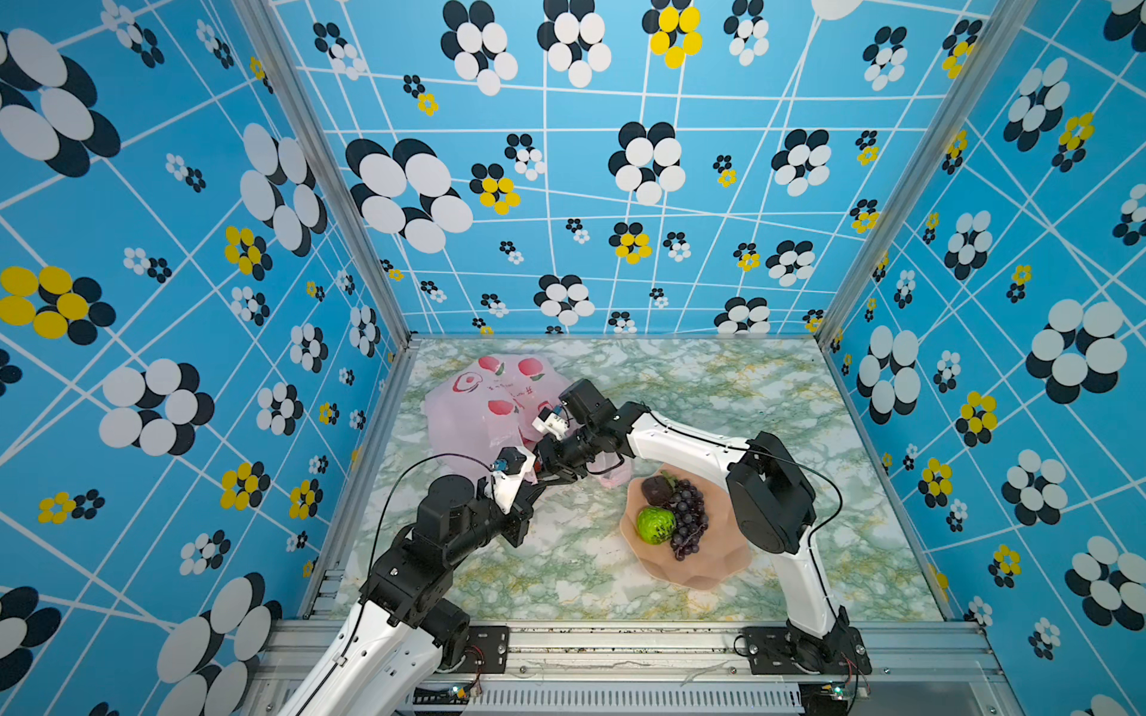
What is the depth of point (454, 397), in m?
0.879
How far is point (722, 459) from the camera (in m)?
0.556
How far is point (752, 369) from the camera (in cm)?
115.7
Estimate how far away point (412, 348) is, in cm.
124.7
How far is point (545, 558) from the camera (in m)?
0.854
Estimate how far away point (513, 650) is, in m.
0.770
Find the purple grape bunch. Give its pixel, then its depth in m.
(689, 533), 0.830 m
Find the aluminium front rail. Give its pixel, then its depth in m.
(581, 667), 0.739 m
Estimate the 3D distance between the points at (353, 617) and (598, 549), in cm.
47.3
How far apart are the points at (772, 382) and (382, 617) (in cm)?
98.5
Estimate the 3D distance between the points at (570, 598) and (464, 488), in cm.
38.7
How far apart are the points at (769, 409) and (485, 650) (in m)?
0.803
